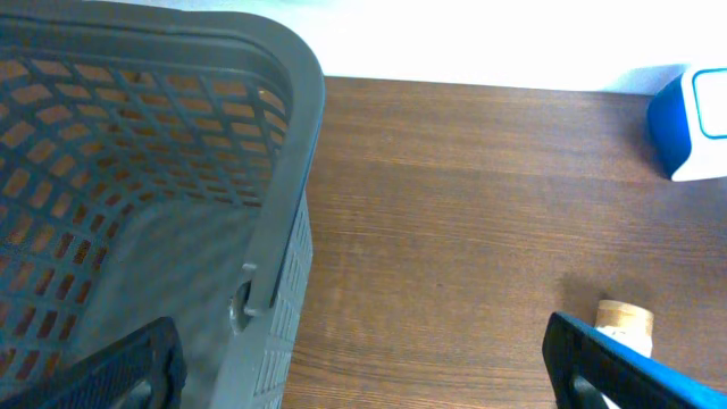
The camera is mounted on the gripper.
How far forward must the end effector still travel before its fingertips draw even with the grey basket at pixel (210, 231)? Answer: approximately 32.8 centimetres
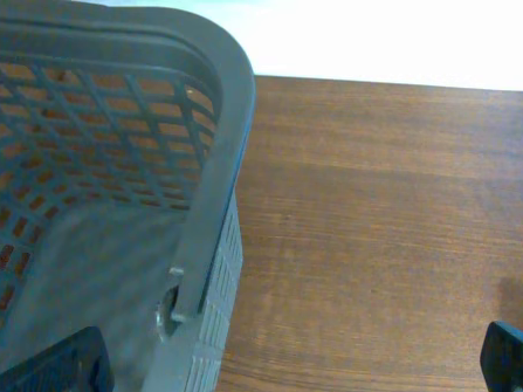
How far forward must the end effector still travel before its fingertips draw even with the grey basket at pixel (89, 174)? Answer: approximately 31.3 centimetres
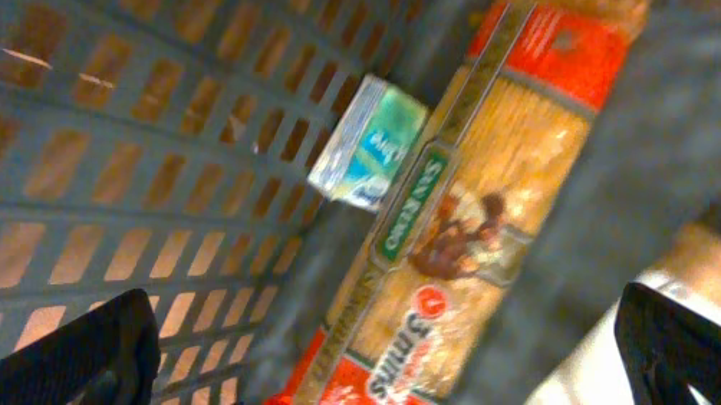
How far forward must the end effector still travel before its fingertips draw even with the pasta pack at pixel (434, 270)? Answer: approximately 13.2 centimetres
